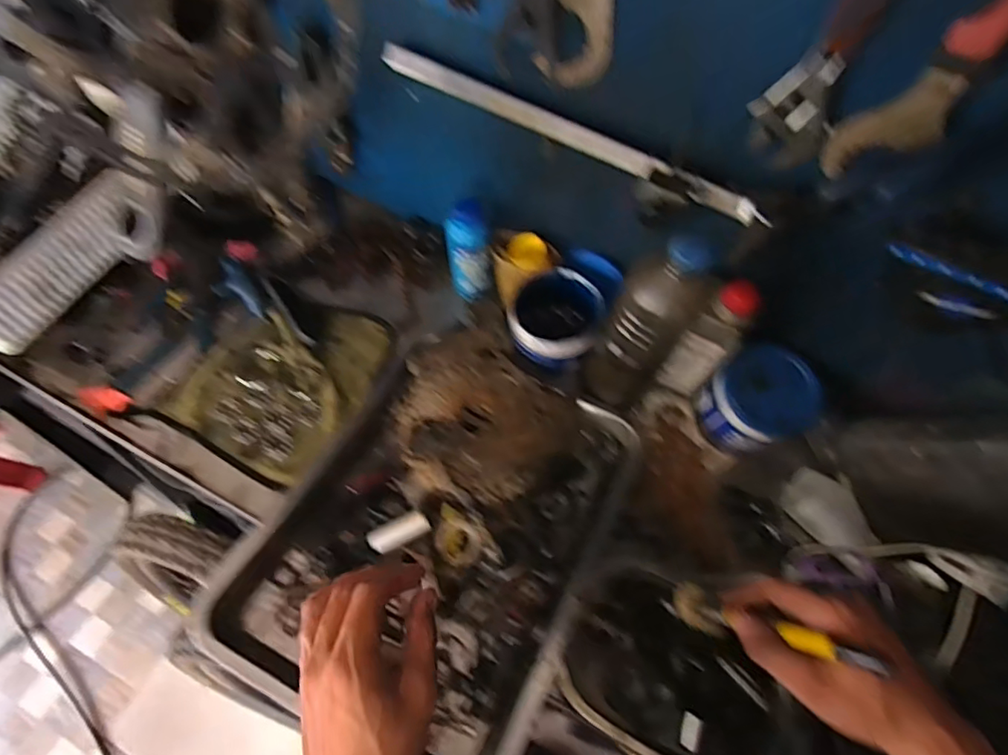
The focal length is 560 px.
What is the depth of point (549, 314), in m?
0.627
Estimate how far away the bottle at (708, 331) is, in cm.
61.0
